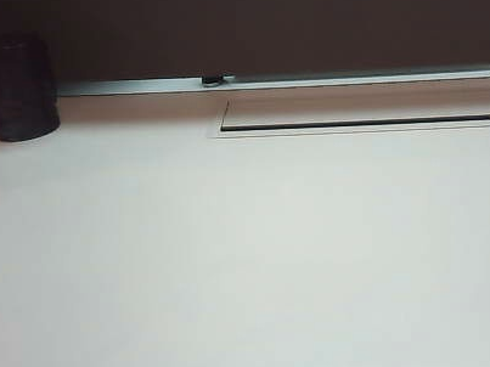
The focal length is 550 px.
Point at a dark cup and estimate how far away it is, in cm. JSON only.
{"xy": [13, 85], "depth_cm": 58.6}
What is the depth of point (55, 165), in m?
0.552
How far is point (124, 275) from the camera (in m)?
0.388
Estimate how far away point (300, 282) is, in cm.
37.0
